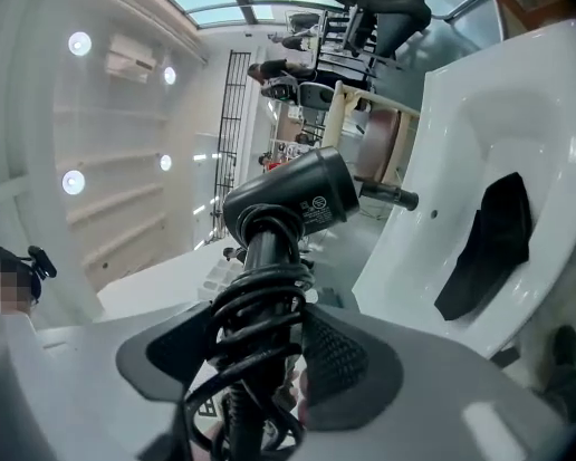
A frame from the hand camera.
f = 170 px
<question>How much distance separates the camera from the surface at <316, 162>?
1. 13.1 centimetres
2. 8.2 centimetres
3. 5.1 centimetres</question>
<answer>1. 13.1 centimetres</answer>
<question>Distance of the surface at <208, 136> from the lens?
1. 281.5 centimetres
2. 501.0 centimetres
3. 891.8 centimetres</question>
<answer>2. 501.0 centimetres</answer>
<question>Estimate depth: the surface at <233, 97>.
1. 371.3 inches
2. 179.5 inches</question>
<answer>2. 179.5 inches</answer>
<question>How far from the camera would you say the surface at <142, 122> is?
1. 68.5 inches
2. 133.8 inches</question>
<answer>2. 133.8 inches</answer>
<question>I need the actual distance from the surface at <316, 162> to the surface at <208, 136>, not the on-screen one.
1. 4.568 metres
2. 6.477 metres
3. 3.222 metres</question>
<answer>2. 6.477 metres</answer>
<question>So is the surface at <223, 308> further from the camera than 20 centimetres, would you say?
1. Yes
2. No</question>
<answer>2. No</answer>
